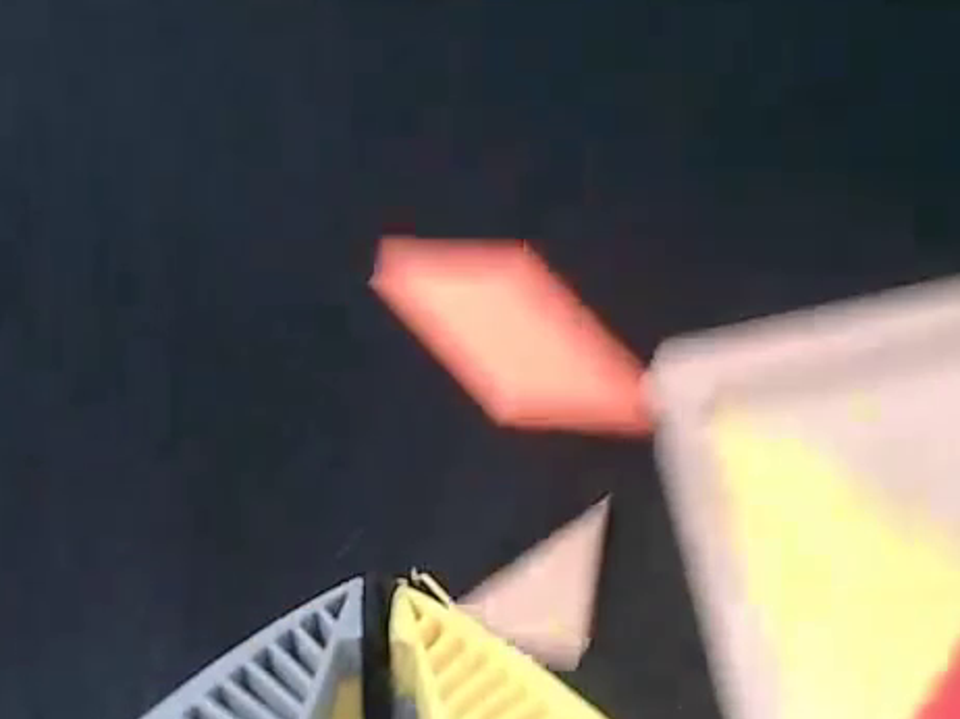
Query: The orange parallelogram at pixel (508, 331) is the target. Which way does the wooden tray at pixel (682, 420) have to move in the image to reach it, right or left?
A: left B: right
Result: A
Query: How do I get the wooden tray at pixel (682, 420) to the location of the tan triangle at pixel (543, 587)? Answer in camera directions: left/right, up/down, forward/back.
A: right: 3.1 cm, up: 3.6 cm, back: 0.2 cm B: left: 3.1 cm, down: 3.6 cm, back: 0.2 cm C: left: 3.1 cm, up: 3.6 cm, back: 0.2 cm D: right: 3.1 cm, down: 3.6 cm, back: 0.2 cm
Result: B
Query: Is the measured width of the orange parallelogram at pixel (508, 331) above 6 cm?
A: Yes B: No
Result: B
Query: Tell me whether the orange parallelogram at pixel (508, 331) needs to go down or up in the image to reach the tan triangle at pixel (543, 587).
A: up B: down
Result: B
